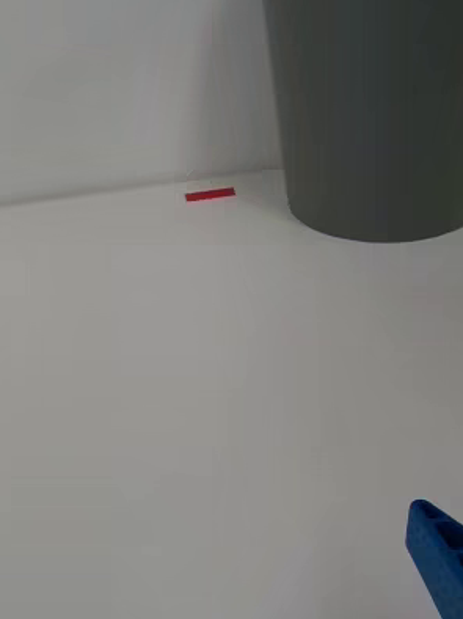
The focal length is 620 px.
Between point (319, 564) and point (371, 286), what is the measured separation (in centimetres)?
22.5

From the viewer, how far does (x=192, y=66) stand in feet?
1.88

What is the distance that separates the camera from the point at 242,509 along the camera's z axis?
0.28 metres

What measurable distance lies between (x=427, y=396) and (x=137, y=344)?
7.01 inches

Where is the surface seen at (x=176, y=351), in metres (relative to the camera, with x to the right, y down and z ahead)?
(-0.035, 0.026, 0.386)

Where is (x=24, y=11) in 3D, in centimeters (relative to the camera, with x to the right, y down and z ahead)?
(-17.5, -25.1, 52.2)

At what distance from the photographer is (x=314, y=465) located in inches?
11.75

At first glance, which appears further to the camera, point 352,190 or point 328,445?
point 352,190

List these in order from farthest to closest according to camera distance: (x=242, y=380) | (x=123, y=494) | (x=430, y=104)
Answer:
(x=430, y=104) → (x=242, y=380) → (x=123, y=494)

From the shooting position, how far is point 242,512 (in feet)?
0.91

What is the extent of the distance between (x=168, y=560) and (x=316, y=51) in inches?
12.70

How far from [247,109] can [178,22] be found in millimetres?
102

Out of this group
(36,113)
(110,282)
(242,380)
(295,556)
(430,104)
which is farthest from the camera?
(36,113)

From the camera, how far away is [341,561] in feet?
0.83

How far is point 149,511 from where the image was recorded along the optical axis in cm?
28.0

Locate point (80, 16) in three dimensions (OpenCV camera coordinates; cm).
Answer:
(-12.9, -24.9, 53.1)

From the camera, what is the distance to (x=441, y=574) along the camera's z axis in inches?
5.17

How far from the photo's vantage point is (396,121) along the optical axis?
0.42 m

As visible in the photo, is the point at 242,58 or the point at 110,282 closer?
the point at 110,282

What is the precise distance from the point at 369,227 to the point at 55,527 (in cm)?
31.9

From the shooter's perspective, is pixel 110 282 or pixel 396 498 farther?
pixel 110 282

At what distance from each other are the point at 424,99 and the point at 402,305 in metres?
0.13

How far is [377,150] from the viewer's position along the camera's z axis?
43.9 centimetres
